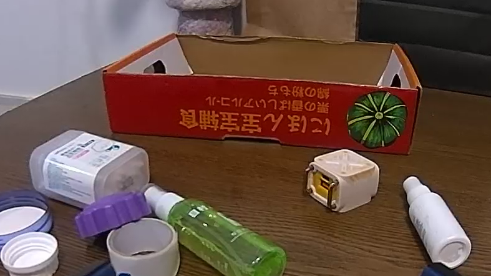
Input: Do you know how wide the cream cube seen at (342,180) is? [m] Roughly is fine.
Output: 0.06
Input: Which one is deeper in the image, the green bottle seen at (228,246) or the open red cardboard box seen at (262,115)?
Output: open red cardboard box
Input: Which has the lower depth value, the white spray bottle seen at (435,221) or the cream cube seen at (342,180)?
Output: white spray bottle
